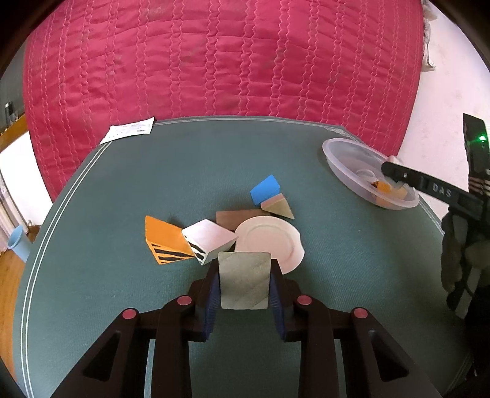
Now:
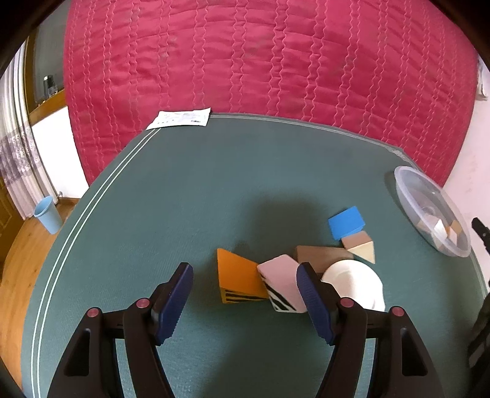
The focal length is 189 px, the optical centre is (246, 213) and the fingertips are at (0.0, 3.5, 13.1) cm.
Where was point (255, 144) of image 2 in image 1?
[191, 141]
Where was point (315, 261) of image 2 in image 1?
[231, 221]
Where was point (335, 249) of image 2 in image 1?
[252, 211]
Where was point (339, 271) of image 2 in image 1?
[251, 226]
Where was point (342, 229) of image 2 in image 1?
[261, 195]
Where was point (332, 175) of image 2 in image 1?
[259, 156]
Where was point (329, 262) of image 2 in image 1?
[243, 220]
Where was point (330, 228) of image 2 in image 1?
[251, 196]
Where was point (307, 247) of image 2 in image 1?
[225, 212]
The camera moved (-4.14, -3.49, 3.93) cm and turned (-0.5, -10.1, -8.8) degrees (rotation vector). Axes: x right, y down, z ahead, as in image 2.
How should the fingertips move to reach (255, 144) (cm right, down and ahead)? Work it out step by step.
Match in image 1: (191, 141)
Lens distortion: too large to triangulate
Depth ≈ 32.4 cm
Right of the camera ≈ 1.7 cm
Down from the camera ≈ -12.5 cm
Offset = (right, down, depth) − fingertips = (1.7, -12.5, 32.4) − (0.0, 3.5, 13.1) = (1.7, -16.0, 19.3) cm
If I closed now, would that point be between the fingertips? no
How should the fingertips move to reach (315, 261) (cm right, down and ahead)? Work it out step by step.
Match in image 1: (231, 221)
Lens distortion: too large to triangulate
Depth ≈ 15.2 cm
Right of the camera ≈ 6.0 cm
Down from the camera ≈ 4.2 cm
Offset = (right, down, depth) − fingertips = (6.0, 4.2, 15.2) − (0.0, 3.5, 13.1) = (6.0, 0.7, 2.1) cm
If I closed now, would that point be between the fingertips? no
